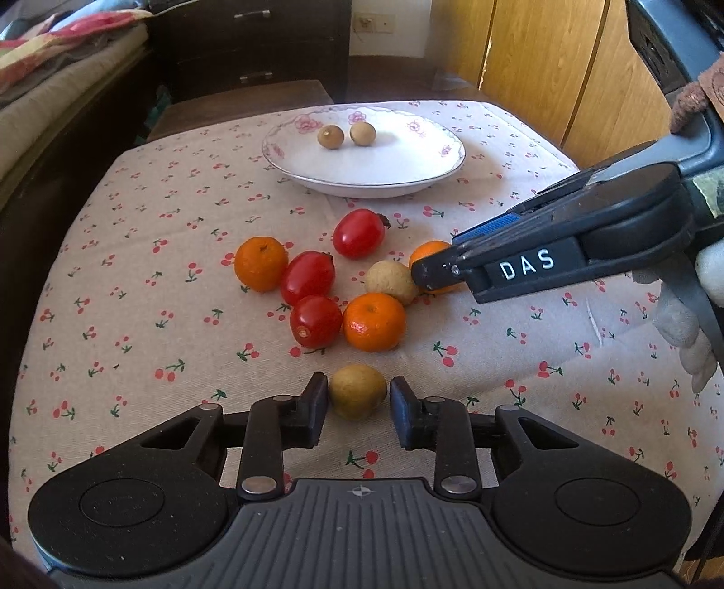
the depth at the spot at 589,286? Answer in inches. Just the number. 9.0
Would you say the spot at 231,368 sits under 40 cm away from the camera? Yes
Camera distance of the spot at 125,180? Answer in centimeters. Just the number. 29.4
